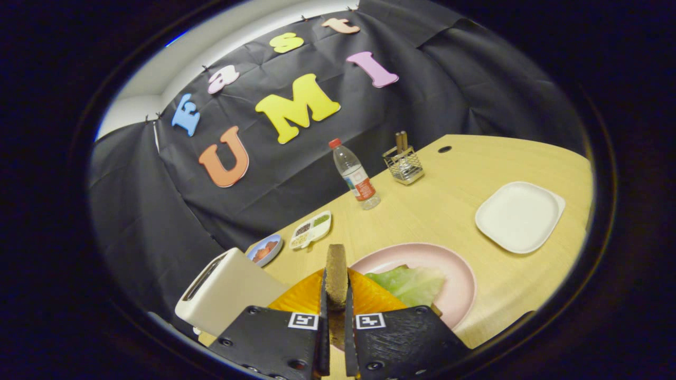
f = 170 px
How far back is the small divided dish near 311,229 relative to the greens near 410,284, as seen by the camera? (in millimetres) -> Approximately 360 millimeters.
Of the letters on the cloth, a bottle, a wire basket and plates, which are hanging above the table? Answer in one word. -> Letters
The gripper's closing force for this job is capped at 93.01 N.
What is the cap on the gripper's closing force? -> 93.01 N
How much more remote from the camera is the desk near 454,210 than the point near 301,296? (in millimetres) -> About 194 millimeters further away.
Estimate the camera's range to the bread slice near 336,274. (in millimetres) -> That's 111 millimeters.
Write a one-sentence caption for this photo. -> A gripper holds a brown item over a wooden table set with food and dishes in front of a black cloth.
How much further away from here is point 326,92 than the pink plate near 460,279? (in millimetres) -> About 578 millimeters.
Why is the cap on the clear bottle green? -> The cap on the clear bottle is red, not green.
